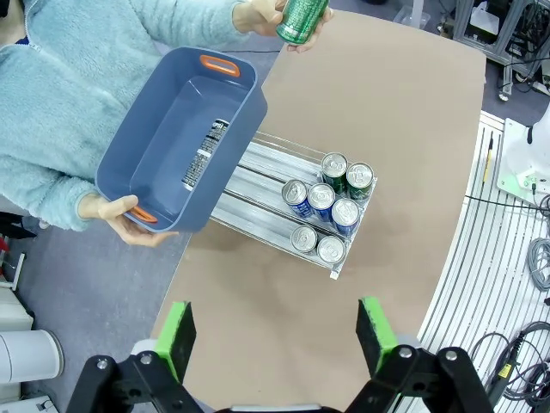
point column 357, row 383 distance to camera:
60 cm
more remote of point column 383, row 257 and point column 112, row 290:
point column 112, row 290
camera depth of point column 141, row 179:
60 cm
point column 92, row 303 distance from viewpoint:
182 cm
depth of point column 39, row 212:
58 cm
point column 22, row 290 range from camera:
200 cm
